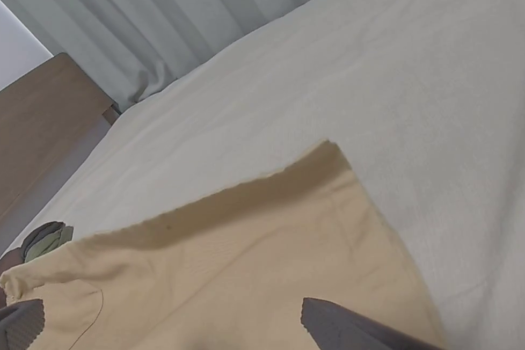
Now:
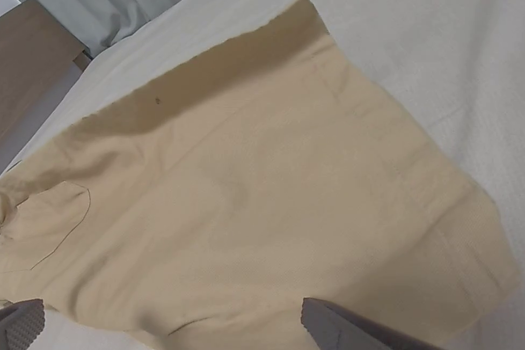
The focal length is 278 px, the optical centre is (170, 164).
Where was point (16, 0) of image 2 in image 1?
[49, 53]
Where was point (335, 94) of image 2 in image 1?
[351, 245]
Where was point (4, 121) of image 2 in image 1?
[30, 174]
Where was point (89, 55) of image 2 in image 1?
[117, 110]
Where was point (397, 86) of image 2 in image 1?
[418, 242]
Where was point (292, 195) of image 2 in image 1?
out of view
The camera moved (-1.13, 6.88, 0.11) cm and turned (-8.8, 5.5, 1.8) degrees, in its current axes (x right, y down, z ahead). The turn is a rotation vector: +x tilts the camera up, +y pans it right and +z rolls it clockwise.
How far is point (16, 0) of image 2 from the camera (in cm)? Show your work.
Same point in image 1: (49, 53)
Lens distortion: too large to triangulate
Depth ~ 116.7 cm
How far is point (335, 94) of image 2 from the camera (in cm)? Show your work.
Same point in image 1: (351, 245)
Lens distortion: too large to triangulate
Depth ~ 16.4 cm
